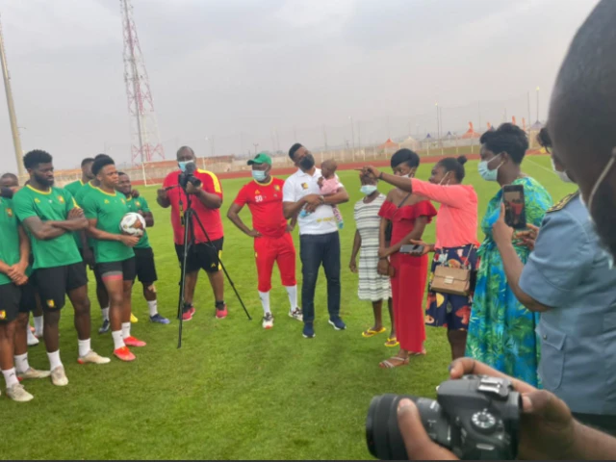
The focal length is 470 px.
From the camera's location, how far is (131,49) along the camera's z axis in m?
50.8

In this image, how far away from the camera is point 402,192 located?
4418 mm

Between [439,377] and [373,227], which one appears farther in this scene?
[373,227]

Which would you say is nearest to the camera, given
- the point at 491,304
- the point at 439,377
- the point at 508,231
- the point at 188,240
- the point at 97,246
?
the point at 508,231

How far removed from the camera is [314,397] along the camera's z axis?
381 centimetres

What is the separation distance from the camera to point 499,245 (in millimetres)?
2156

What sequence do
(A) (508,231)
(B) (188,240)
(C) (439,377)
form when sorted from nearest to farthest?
1. (A) (508,231)
2. (C) (439,377)
3. (B) (188,240)

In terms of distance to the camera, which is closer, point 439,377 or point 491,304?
point 491,304

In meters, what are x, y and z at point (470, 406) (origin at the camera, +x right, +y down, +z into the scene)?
(0.35, 0.38, 1.03)

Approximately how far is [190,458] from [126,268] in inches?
110

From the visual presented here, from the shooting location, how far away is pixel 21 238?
13.9 ft

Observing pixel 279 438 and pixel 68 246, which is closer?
pixel 279 438

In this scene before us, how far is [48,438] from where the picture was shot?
3379mm

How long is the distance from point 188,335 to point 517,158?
159 inches

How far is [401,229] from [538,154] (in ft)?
123

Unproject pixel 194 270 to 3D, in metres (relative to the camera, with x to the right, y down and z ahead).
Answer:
(-1.48, 0.52, 6.16)

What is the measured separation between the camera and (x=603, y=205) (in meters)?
0.65

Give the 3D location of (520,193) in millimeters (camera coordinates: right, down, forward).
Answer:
(988, -173, 2186)

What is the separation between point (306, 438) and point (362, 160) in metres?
46.6

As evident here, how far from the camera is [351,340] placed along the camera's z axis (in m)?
5.04

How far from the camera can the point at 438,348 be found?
4.64 m

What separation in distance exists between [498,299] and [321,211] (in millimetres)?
2837

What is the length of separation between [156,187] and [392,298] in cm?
3288
